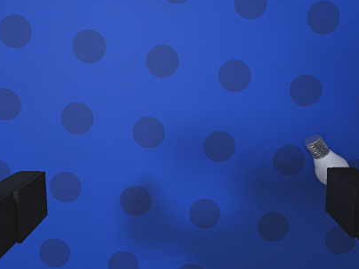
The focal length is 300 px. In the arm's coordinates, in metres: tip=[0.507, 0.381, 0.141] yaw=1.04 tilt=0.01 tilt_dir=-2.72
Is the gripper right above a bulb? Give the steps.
Bulb: pixel (322, 157)
Where the gripper would land: (188, 125)
Offset right in the picture ≈ 0.102 m
Offset up in the picture ≈ -0.021 m
Picture right, in the arm's axes = (cos(yaw), sin(yaw)) = (cos(1.04), sin(1.04)) = (0.506, 0.862)
Picture up, in the arm's axes = (-sin(yaw), cos(yaw)) = (-0.862, 0.506)
Move = offset right × picture right + offset up × picture up = 0.102 × (0.506, 0.862) + (-0.021) × (-0.862, 0.506) = (0.070, 0.077) m
Goal = tip + move = (0.507, 0.381) + (0.070, 0.077) = (0.577, 0.458) m
Distance to move = √(0.070² + 0.077²) = 0.104 m
Lined up (within 0.02 m)? 0.104 ≥ 0.02, so no
